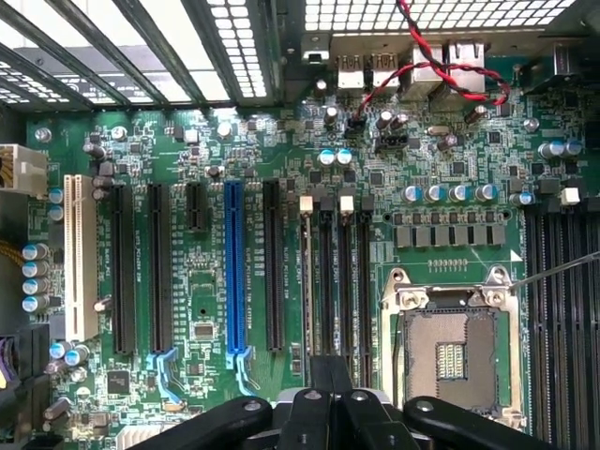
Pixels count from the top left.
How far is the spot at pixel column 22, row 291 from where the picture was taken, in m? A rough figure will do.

approx. 0.20 meters

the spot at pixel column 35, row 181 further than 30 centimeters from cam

no

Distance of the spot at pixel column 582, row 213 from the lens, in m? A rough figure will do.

approx. 0.20 meters

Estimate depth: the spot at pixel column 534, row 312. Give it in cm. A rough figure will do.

approx. 20 centimeters

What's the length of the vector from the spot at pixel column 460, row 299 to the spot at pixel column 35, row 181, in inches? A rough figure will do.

approx. 9 inches

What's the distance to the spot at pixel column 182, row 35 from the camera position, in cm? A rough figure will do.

approx. 13 centimeters

